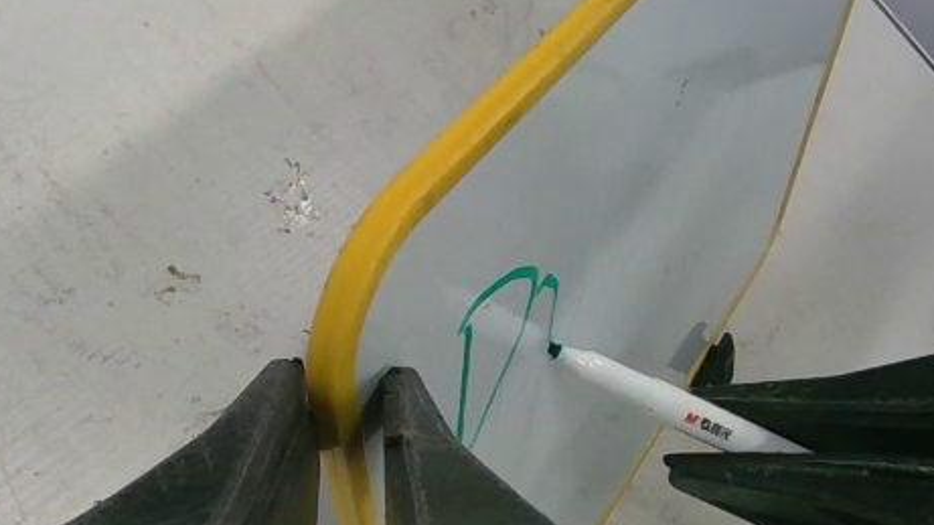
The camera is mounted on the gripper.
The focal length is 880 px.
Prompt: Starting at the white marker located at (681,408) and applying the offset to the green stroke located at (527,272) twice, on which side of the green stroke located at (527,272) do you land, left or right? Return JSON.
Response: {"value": "left"}

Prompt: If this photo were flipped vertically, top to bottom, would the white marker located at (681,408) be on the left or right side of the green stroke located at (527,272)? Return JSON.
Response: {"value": "right"}

